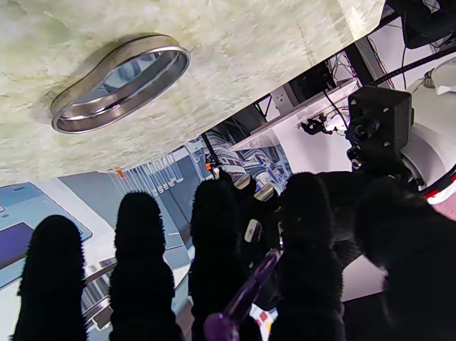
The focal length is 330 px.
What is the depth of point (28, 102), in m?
0.36
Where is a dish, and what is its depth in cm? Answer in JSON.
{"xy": [120, 83], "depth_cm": 42.7}
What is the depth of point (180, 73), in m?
0.42
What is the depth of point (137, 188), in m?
0.99
